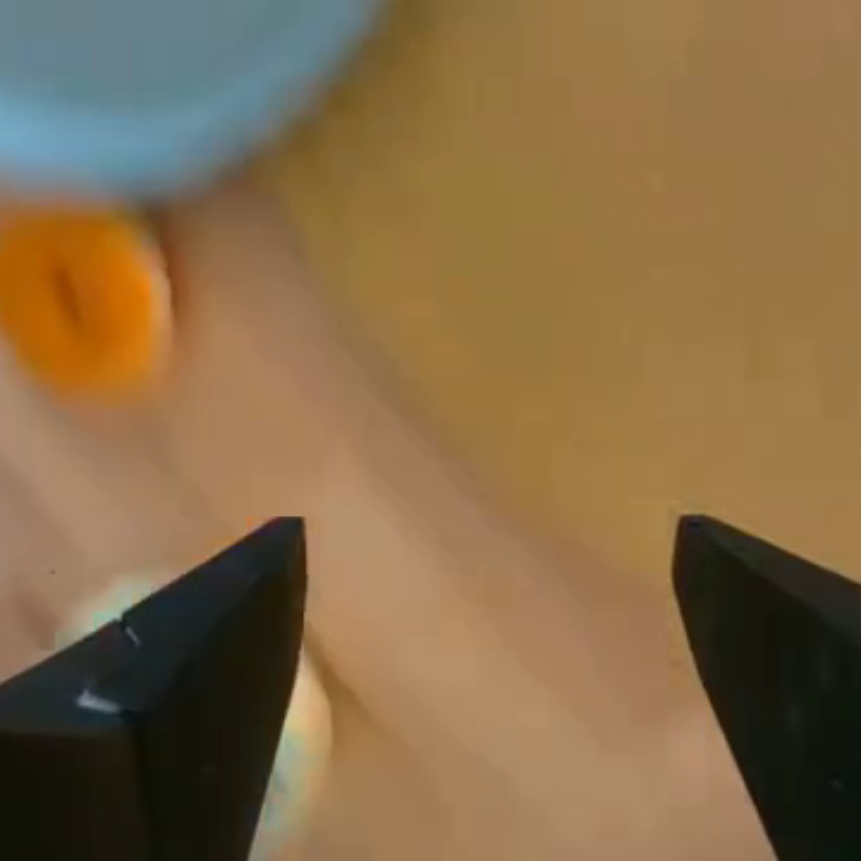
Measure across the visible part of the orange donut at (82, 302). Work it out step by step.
Actual span ≈ 4.5 cm
Edges: (80, 209), (80, 398)
Span in pixels = 398 - 209 = 189 px
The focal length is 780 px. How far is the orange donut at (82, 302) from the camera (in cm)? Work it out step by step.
Distance from the camera = focal length × actual span / span in pixels = 780 × 4.5 / 189 = 18.6 cm
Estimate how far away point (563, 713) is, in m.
0.196
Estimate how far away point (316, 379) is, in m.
0.185
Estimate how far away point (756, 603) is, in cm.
8.5
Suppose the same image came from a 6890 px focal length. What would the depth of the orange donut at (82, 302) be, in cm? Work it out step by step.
Distance from the camera = focal length × actual span / span in pixels = 6890 × 4.5 / 189 = 164.0 cm
